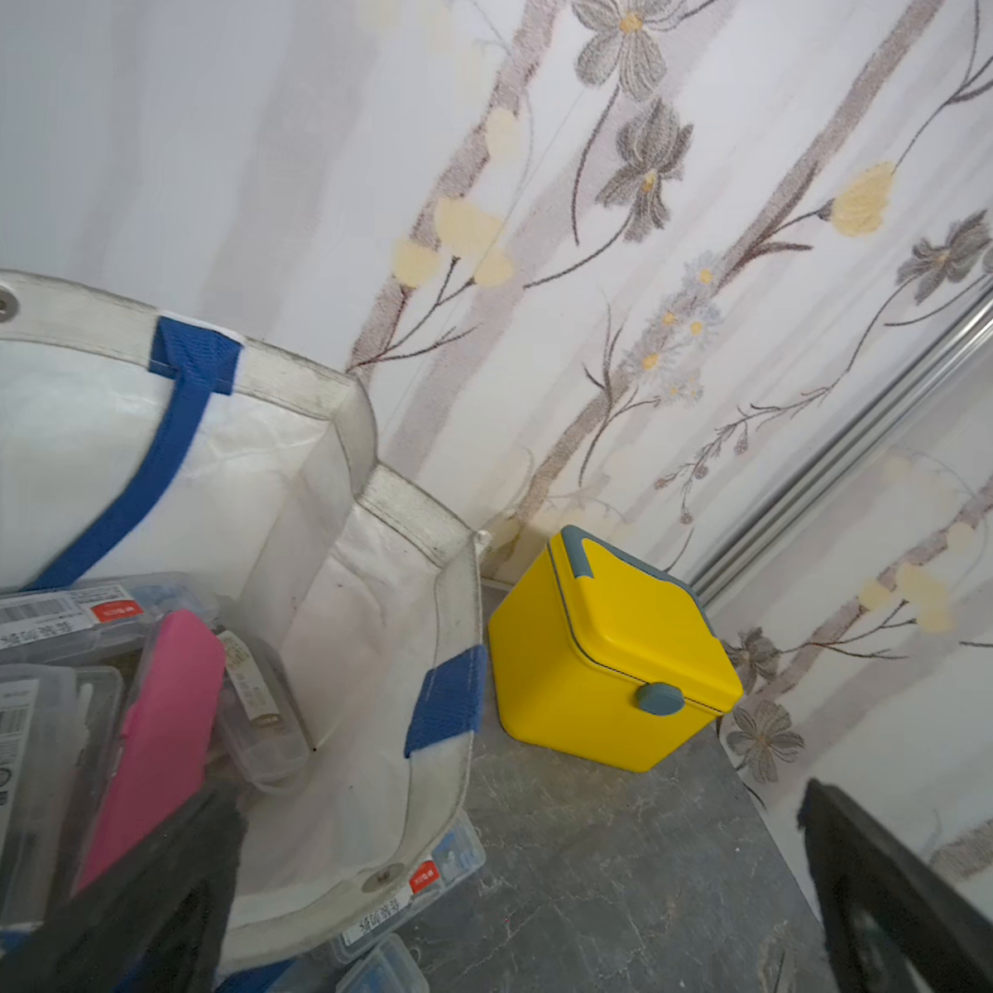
Q: How far would the fingers have to move in a straight line to touch the pink case at 168,721?
A: The Euclidean distance from the gripper fingertips to the pink case at 168,721 is 26.4 centimetres.
Q: Sideways, where's the canvas bag at 2,449 compared to the fingertips?
A: Compared with the fingertips, the canvas bag at 2,449 sits off to the side by 24.2 centimetres left.
Q: How far apart sideways are the gripper tips and the yellow box at 609,659, and in what direction?
A: Compared with the fingertips, the yellow box at 609,659 sits off to the side by 7.6 centimetres right.
